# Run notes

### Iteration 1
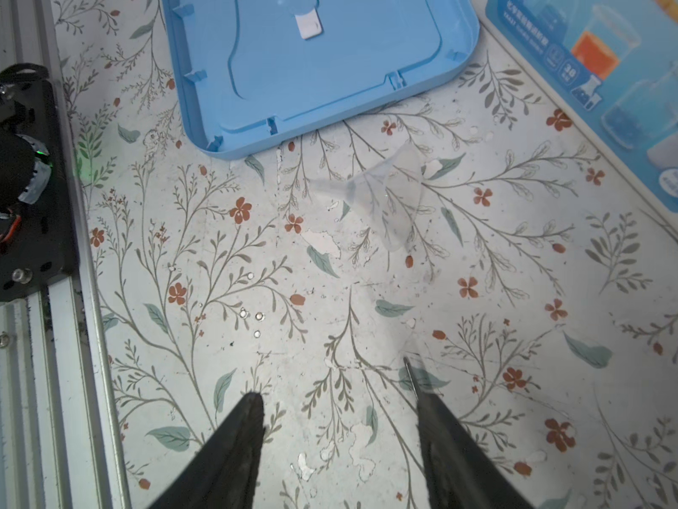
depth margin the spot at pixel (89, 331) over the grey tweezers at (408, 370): 44 mm
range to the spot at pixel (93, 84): 276 mm

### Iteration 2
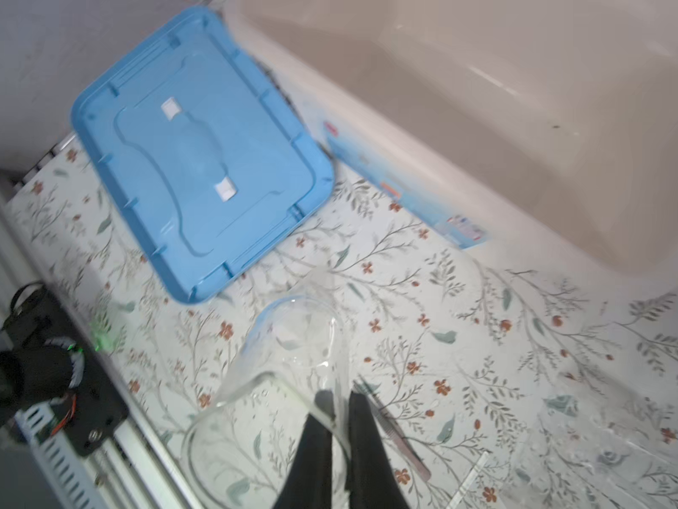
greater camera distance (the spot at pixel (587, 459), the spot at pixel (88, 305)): The spot at pixel (88, 305)
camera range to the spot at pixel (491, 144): 337 mm
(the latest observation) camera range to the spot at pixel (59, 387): 326 mm
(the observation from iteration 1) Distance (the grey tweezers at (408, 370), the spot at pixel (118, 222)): 258 mm

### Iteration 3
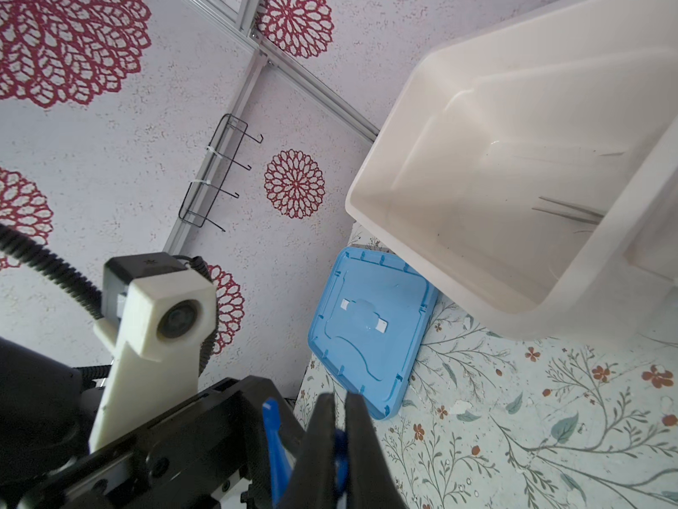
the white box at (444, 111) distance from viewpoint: 420 mm
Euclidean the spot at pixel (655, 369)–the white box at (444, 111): 359 mm
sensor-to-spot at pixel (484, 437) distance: 322 mm
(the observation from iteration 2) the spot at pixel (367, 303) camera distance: 332 mm

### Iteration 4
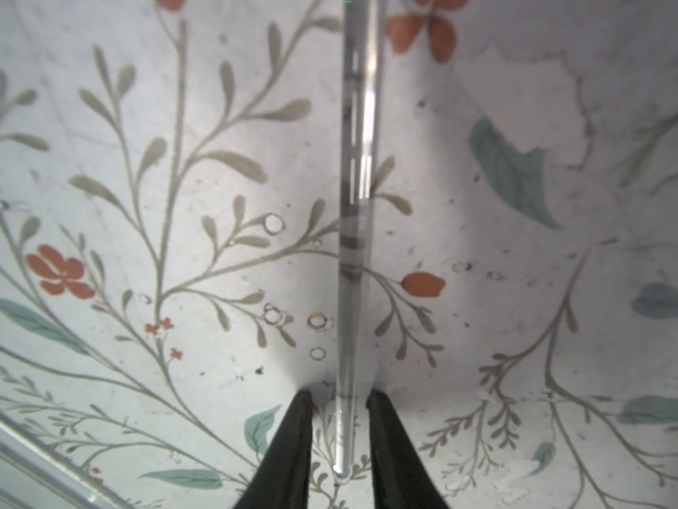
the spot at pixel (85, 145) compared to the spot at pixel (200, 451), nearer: The spot at pixel (85, 145)
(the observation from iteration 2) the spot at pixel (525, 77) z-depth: 322 mm
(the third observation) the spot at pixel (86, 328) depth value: 540 mm

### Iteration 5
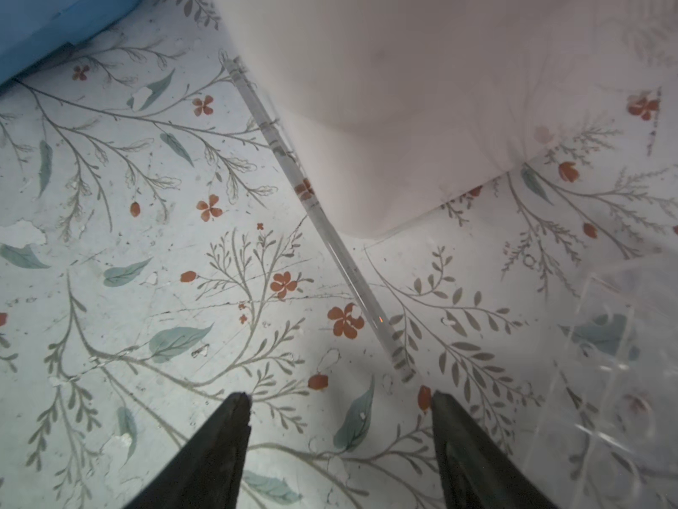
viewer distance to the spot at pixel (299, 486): 126 mm
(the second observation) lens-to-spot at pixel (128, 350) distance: 357 mm
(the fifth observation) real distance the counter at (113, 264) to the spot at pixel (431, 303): 166 mm
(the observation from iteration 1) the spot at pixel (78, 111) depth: 273 mm
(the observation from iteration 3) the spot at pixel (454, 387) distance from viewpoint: 371 mm
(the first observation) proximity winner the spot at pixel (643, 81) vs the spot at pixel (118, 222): The spot at pixel (643, 81)
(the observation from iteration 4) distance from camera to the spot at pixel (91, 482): 124 mm
